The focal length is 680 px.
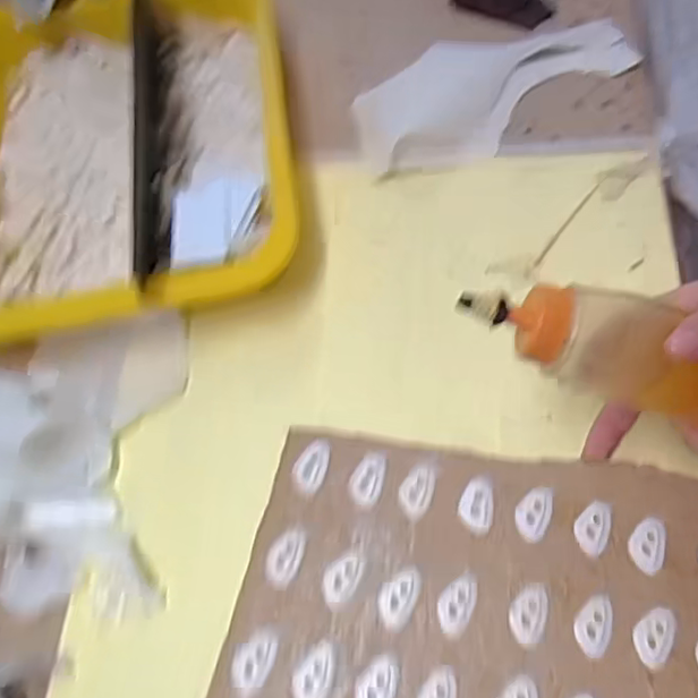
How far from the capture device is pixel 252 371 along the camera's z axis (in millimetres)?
393

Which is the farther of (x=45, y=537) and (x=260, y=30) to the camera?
(x=260, y=30)

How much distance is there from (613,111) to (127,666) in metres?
0.418

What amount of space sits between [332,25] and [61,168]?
20.2 centimetres

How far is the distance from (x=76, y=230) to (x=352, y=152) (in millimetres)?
171

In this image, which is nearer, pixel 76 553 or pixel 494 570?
pixel 494 570

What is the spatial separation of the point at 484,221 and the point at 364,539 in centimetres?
20.0

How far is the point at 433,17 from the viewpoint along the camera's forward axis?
50.8 cm

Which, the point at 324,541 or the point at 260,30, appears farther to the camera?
the point at 260,30

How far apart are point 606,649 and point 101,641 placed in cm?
23.3

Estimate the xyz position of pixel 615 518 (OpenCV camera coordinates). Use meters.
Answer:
(0.133, 0.083, 0.314)

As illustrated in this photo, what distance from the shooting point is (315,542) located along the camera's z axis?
342 millimetres

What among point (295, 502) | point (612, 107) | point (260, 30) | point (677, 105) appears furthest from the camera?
point (677, 105)

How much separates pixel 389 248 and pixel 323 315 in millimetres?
55

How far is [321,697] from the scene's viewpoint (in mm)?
305

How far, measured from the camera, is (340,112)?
471mm

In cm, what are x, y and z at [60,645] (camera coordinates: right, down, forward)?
(-12.4, 13.7, 35.7)

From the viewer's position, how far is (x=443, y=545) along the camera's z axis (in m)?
0.327

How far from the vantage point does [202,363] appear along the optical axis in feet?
1.304

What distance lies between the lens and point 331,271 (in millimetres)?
406

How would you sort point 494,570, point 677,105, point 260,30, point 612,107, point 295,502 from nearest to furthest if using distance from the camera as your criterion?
point 494,570
point 295,502
point 612,107
point 260,30
point 677,105

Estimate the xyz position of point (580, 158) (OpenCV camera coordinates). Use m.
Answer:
(0.152, -0.123, 0.414)

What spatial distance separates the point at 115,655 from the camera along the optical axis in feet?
1.146
